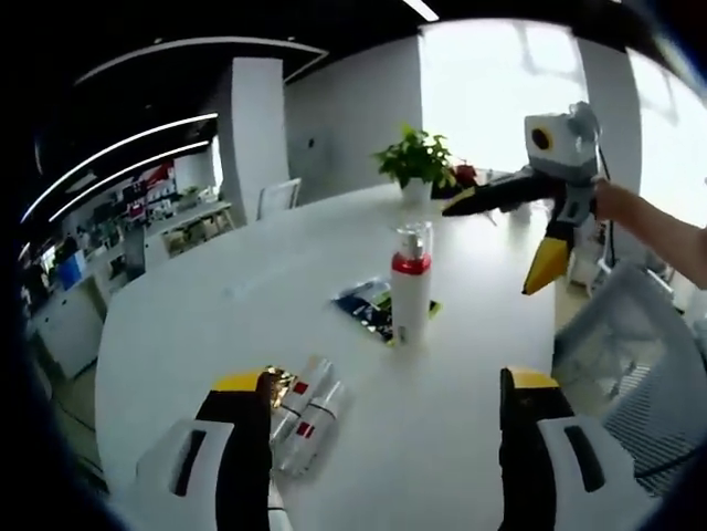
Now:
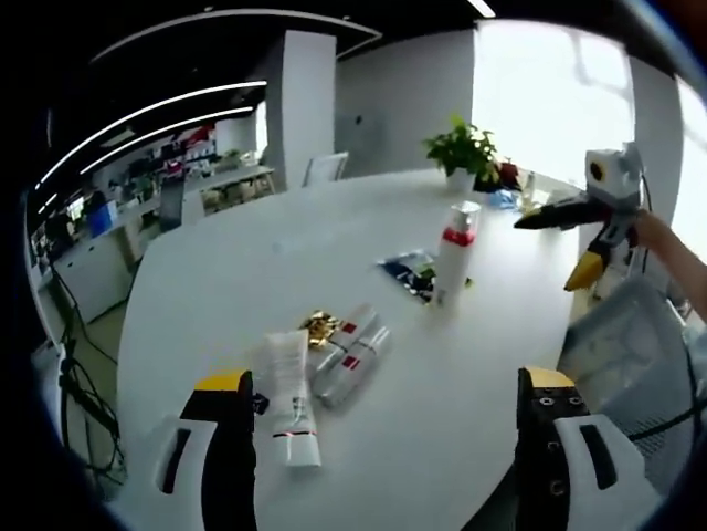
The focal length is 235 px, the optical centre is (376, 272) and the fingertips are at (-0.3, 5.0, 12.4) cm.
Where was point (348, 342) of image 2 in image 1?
[300, 405]
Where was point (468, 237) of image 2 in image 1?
[423, 262]
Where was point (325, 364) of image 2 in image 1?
[278, 433]
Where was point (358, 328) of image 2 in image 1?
[310, 386]
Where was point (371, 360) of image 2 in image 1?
[328, 422]
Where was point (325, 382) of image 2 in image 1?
[282, 452]
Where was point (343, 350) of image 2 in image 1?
[295, 414]
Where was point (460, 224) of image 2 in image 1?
[411, 247]
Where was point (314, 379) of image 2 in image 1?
[274, 447]
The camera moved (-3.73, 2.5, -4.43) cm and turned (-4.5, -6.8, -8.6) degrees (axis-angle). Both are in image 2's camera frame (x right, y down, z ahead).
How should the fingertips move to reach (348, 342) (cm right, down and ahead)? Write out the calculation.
In image 1: (300, 405)
Lens distortion: too large to triangulate
Estimated depth ~ 26.7 cm
Right of the camera ~ -3.3 cm
Down from the camera ~ 8.2 cm
From the fingertips = (right, down, depth) - fingertips = (-3.3, 8.2, 26.7) - (-0.3, 5.0, 12.4) = (-3.0, 3.2, 14.3) cm
Would closing now pinch that exact spot? no
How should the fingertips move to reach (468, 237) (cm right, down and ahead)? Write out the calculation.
In image 1: (423, 262)
Lens distortion: too large to triangulate
Estimated depth ~ 27.9 cm
Right of the camera ~ 11.7 cm
Down from the camera ~ -4.4 cm
From the fingertips = (right, down, depth) - fingertips = (11.7, -4.4, 27.9) - (-0.3, 5.0, 12.4) = (12.0, -9.4, 15.5) cm
Would closing now pinch that exact spot? no
